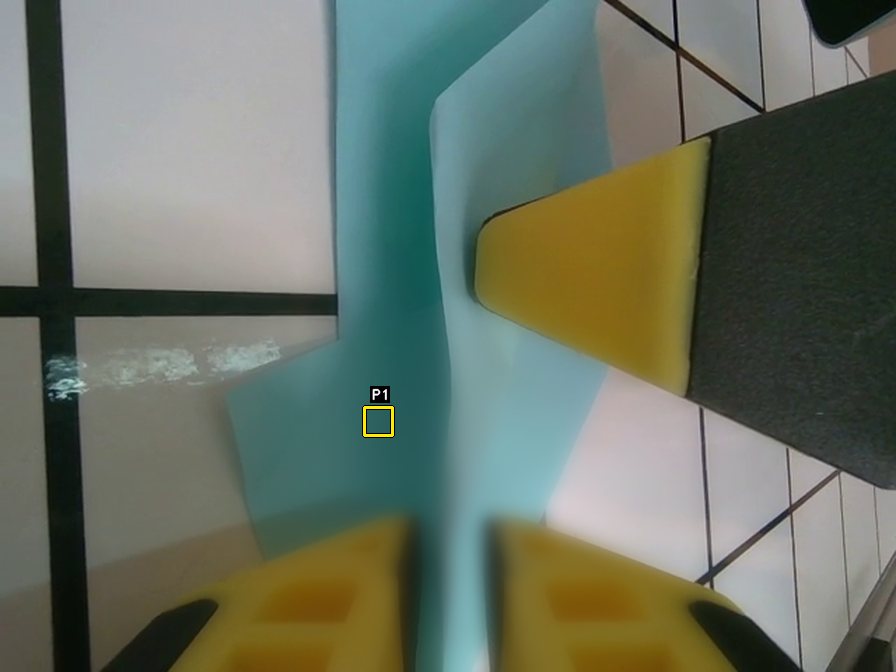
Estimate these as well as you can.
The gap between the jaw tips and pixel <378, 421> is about 3 cm.
